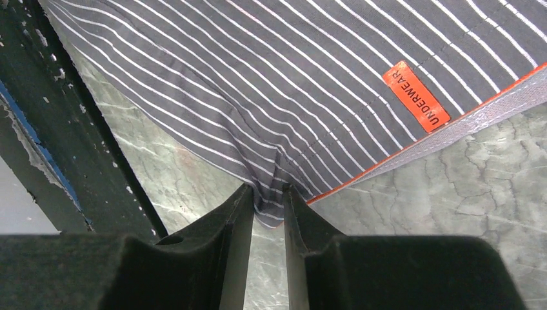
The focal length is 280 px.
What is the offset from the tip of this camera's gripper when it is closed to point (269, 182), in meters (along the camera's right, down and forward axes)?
(0.001, -0.003, 0.005)

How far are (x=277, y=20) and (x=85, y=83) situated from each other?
0.416 feet

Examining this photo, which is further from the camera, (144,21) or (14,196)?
(14,196)

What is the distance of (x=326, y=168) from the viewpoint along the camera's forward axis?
0.137 metres

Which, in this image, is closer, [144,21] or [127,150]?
[144,21]

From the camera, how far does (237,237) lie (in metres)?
0.091

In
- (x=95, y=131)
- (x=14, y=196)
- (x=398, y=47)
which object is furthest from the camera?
(x=14, y=196)

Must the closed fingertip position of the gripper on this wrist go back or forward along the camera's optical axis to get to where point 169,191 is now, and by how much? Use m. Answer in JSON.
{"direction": "forward", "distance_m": 0.038}

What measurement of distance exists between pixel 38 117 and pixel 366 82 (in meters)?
0.216

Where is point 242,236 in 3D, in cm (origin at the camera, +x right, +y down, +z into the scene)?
(-1.3, 3.0, 10.1)

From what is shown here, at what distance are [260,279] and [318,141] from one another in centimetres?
12.1

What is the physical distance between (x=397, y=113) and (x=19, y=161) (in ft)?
0.901

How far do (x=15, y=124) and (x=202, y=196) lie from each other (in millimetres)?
146

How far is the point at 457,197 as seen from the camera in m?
0.128

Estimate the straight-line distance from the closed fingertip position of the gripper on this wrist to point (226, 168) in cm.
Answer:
2.8

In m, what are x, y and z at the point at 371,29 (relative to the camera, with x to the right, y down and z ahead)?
(0.035, -0.047, 0.106)

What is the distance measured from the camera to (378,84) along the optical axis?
11.3 cm

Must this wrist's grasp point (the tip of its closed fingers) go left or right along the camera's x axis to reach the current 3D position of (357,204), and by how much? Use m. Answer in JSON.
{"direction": "right", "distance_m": 0.047}

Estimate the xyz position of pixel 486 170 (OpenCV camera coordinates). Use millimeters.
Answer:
(89, 7, 119)

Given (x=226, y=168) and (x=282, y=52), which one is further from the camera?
(x=226, y=168)

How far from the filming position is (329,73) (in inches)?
4.67

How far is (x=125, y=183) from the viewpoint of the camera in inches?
7.74

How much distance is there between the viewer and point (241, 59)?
129 millimetres

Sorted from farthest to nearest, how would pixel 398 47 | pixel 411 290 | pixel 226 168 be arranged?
1. pixel 226 168
2. pixel 398 47
3. pixel 411 290

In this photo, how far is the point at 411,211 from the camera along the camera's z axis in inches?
5.46

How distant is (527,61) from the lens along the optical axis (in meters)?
0.094

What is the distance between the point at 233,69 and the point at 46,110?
0.478 feet
